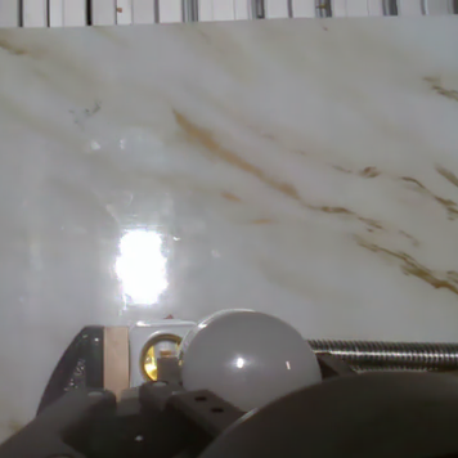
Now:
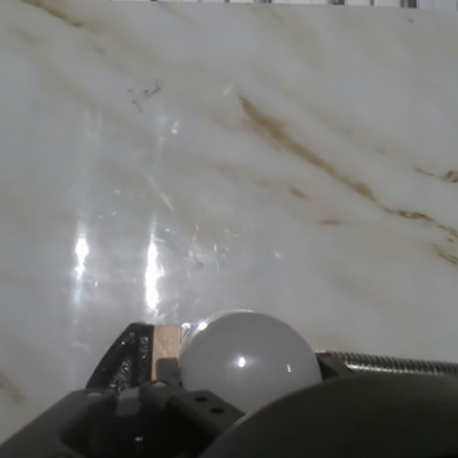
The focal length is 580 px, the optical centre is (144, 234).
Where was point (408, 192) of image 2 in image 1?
[329, 189]
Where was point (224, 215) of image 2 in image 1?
[165, 221]
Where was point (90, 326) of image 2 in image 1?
[48, 331]
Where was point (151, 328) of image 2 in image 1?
[101, 330]
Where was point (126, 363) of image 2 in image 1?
[81, 363]
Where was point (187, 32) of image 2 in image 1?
[121, 54]
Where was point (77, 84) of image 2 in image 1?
[23, 108]
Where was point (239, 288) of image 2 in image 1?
[182, 287]
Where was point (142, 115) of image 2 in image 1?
[84, 133]
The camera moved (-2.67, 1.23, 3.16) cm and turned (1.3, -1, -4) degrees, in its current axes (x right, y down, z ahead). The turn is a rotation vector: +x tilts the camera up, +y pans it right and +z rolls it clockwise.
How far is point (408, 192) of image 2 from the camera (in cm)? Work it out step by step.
In image 1: (329, 189)
Lens distortion: small
Corrected for the turn = (329, 189) rotated by (-1.3, 1, 4) degrees = (342, 215)
Shift in x = 342 - 408 = -66 px
Pixels from centre = 342 - 144 = 198 px
Depth = (focal length * move right - pixels from centre * move ahead) / shift = (580 * (-2.67) - 198 * 3.16) / (-66) = (-1548.6 - 625.68) / (-66) = -2174.28 / (-66) = 32.9 cm
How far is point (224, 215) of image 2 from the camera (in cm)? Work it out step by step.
In image 1: (165, 221)
Lens distortion: small
Corrected for the turn = (165, 221) rotated by (-1.3, 1, 4) degrees = (176, 236)
Shift in x = 176 - 224 = -48 px
Pixels from centre = 176 - 144 = 32 px
Depth = (focal length * move right - pixels from centre * move ahead) / shift = (580 * (-2.67) - 32 * 3.16) / (-48) = (-1548.6 - 101.12) / (-48) = -1649.72 / (-48) = 34.4 cm
